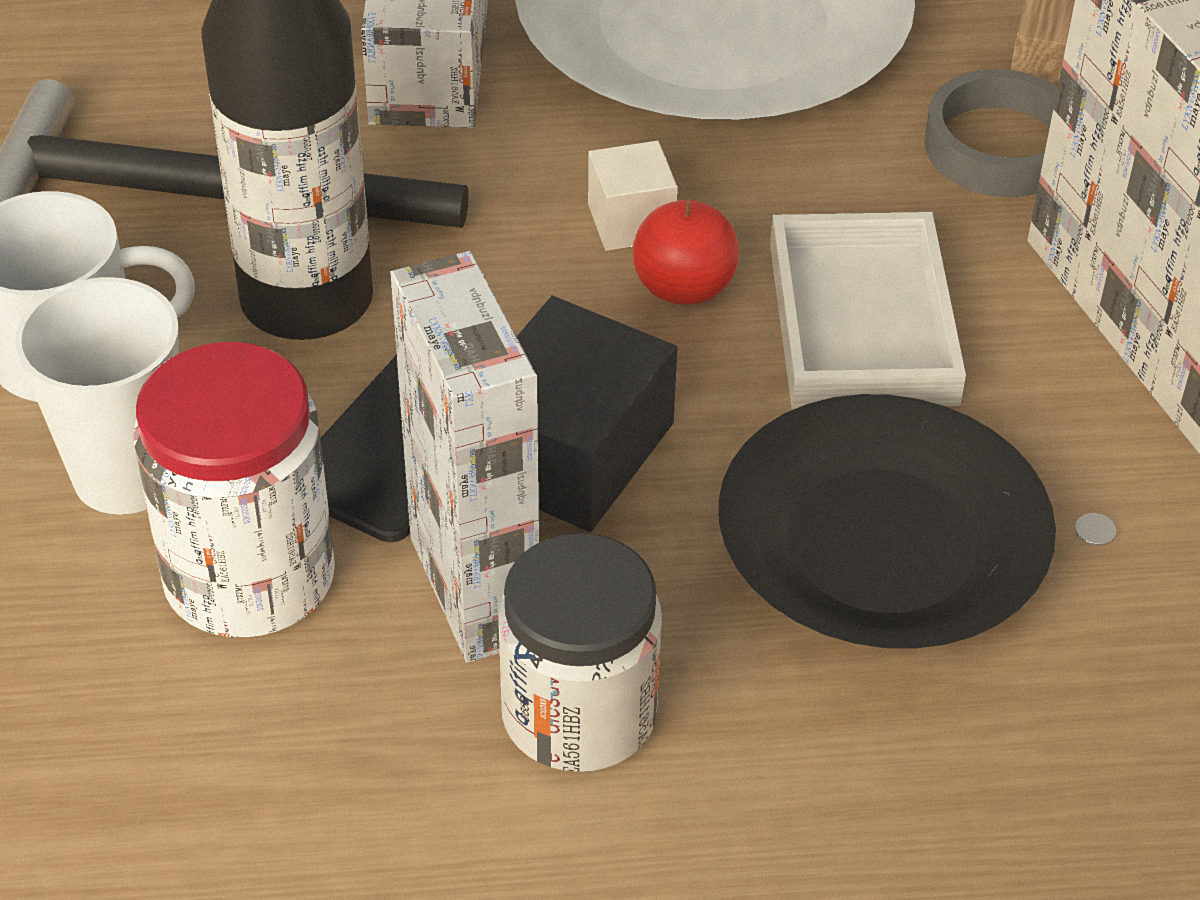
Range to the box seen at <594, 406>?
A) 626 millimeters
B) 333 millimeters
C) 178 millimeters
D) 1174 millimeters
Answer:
D
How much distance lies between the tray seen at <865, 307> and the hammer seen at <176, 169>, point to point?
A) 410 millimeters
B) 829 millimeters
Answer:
A
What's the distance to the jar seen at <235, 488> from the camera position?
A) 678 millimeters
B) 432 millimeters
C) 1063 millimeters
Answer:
C
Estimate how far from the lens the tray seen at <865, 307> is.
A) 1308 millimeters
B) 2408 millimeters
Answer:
A
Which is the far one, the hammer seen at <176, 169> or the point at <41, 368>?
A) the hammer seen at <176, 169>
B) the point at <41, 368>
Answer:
A
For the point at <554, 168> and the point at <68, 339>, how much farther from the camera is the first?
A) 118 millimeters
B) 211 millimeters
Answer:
B
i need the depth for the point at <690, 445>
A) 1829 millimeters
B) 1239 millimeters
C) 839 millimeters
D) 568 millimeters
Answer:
B
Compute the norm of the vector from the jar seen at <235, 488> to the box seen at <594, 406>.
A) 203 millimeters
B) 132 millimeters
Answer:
A
